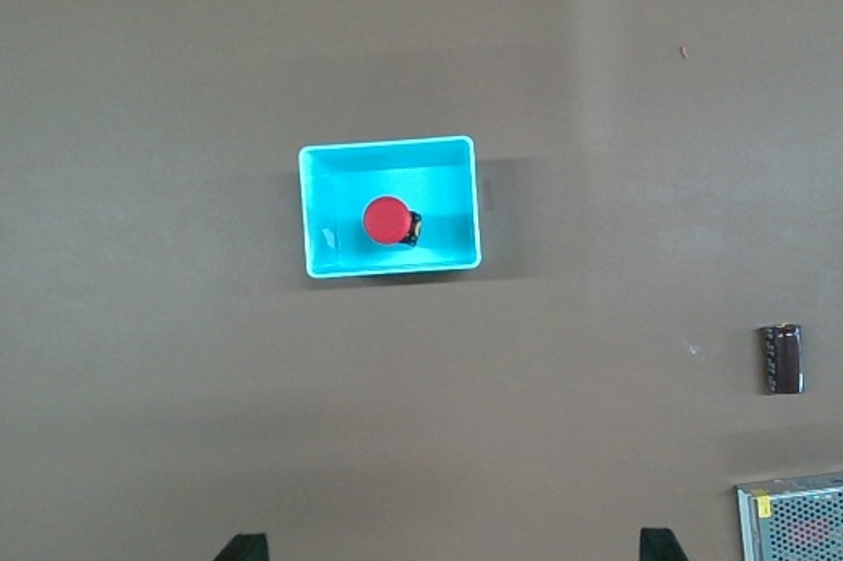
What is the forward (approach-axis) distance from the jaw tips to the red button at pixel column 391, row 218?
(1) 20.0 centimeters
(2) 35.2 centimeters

2

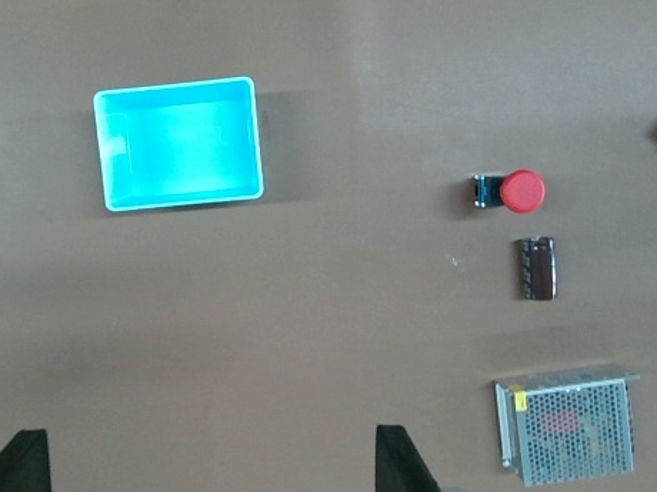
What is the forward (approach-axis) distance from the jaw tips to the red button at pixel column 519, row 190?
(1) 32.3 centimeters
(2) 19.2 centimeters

1

